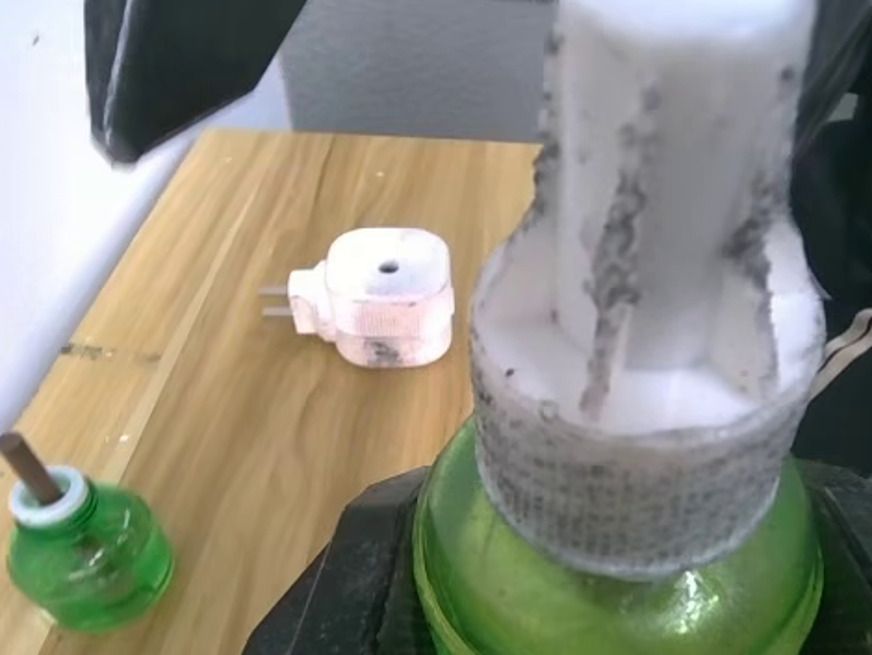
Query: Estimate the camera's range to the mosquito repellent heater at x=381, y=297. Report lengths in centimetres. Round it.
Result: 31 cm
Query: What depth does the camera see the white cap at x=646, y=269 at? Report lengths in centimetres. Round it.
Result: 5 cm
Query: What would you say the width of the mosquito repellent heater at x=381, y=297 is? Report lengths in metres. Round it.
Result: 0.07 m
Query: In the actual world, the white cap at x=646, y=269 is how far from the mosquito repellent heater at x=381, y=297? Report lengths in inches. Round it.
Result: 11 in
